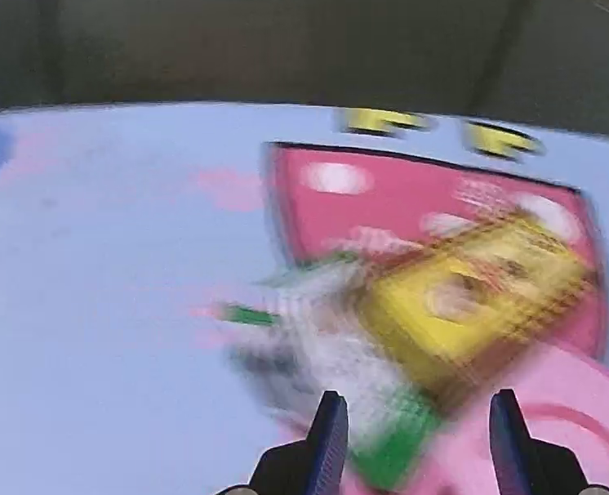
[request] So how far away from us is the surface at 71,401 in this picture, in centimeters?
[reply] 18 centimeters
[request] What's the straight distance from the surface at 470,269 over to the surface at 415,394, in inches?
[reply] 2 inches
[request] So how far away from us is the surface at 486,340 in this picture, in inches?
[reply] 7 inches
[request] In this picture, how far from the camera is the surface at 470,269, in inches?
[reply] 8 inches
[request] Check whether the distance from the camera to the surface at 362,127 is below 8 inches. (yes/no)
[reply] No
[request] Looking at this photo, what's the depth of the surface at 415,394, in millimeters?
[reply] 176 millimeters
